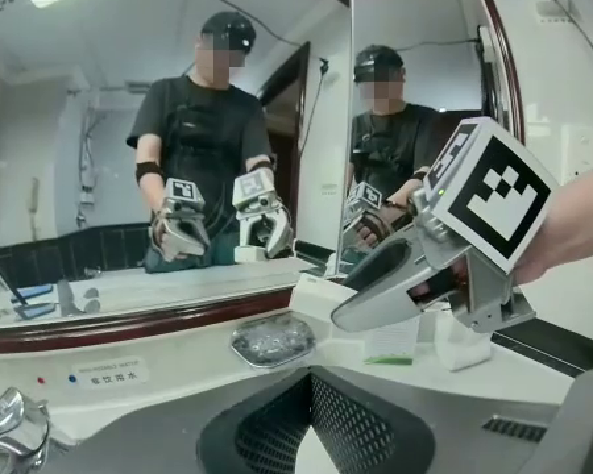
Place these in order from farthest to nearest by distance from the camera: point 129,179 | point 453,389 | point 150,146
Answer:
point 129,179, point 150,146, point 453,389

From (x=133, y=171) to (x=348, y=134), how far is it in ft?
7.685

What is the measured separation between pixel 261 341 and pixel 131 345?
16.5 cm

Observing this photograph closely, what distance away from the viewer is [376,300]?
0.445 ft

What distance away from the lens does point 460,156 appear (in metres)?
0.090

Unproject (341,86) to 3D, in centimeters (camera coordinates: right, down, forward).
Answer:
(16.7, -59.0, 68.0)

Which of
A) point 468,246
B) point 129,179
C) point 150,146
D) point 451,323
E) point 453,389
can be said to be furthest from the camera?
point 129,179

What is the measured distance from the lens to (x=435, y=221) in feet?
0.394

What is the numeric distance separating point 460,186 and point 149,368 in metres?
0.352

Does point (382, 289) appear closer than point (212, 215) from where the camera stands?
Yes

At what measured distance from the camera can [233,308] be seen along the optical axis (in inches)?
9.63

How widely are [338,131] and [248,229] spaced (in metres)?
0.552

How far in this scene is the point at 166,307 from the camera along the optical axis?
0.205 metres

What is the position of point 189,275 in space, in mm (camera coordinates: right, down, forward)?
(-404, 137, 685)

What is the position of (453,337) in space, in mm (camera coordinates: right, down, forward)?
(293, 178, 274)

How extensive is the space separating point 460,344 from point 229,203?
33.83 inches

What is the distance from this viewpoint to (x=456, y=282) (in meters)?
0.115

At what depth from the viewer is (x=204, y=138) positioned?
0.704 meters

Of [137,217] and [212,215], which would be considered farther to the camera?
[137,217]

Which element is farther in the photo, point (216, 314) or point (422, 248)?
point (216, 314)

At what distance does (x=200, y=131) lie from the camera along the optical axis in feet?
2.267

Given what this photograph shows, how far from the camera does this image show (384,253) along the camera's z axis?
191 mm

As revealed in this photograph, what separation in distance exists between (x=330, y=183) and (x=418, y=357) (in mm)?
652
